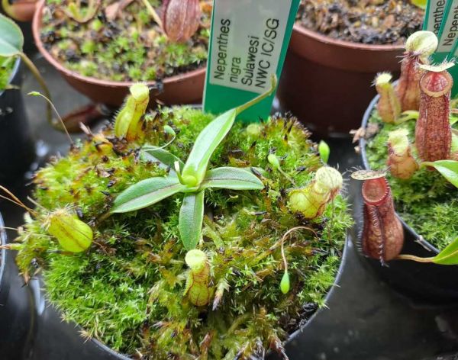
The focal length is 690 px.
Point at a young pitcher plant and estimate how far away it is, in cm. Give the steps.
Location: (191, 176)
Edges: (112, 213), (275, 85)
Apparent size = sqrt((275 - 112)**2 + (213 - 85)**2) = 207 px
True size ~ 5.8 cm
Depth = focal length * true size / apparent size = 690 * 5.8 / 207 = 19.3 cm
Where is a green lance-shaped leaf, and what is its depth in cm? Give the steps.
Location: (214, 139)
Edges: (183, 178), (272, 75)
Apparent size = sqrt((272 - 183)**2 + (178 - 75)**2) = 136 px
True size ~ 3.9 cm
Depth = focal length * true size / apparent size = 690 * 3.9 / 136 = 19.8 cm
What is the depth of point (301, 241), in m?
0.192
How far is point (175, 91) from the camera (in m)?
0.258
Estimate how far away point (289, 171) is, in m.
0.206
